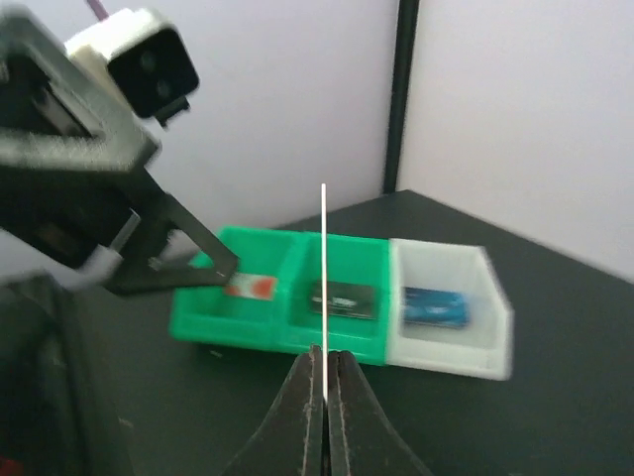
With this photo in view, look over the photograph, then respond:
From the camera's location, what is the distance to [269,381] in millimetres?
419

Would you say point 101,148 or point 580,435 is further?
point 580,435

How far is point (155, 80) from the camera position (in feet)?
0.688

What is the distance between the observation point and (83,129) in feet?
0.609

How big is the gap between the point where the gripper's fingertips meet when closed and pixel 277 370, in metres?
0.357

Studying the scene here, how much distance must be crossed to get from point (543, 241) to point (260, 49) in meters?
0.607

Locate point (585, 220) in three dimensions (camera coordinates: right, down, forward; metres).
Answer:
(0.449, -0.031, 0.632)

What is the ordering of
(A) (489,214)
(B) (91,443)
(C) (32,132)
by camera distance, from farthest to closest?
(A) (489,214) > (B) (91,443) > (C) (32,132)

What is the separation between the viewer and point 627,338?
1.570 feet

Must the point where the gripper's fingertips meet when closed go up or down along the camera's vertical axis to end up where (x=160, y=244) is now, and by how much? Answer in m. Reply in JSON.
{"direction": "up", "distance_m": 0.030}

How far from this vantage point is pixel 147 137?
0.415 ft

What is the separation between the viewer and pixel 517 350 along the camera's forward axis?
1.510 feet

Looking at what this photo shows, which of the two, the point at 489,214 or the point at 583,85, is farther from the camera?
the point at 489,214

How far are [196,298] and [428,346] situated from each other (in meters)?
0.275

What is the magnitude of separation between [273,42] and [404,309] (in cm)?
49.8

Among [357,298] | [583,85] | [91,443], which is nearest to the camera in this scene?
[91,443]

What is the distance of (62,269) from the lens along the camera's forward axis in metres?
0.611

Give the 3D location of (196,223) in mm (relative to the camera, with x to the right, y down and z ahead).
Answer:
(-66, -9, 221)

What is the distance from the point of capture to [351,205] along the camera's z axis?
2.765ft

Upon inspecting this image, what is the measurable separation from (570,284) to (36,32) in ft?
2.216

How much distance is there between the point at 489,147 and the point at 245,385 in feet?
2.030

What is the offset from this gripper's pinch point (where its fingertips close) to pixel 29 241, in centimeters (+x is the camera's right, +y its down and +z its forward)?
(-13.4, -3.2, 8.2)

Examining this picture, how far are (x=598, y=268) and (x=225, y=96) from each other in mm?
678

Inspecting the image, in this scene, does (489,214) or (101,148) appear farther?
(489,214)

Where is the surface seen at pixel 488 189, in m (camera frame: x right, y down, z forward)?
(0.347, -0.097, 0.763)

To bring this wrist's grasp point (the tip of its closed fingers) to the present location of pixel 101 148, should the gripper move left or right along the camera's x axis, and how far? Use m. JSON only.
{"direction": "left", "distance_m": 0.073}

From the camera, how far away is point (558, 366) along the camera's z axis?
438mm
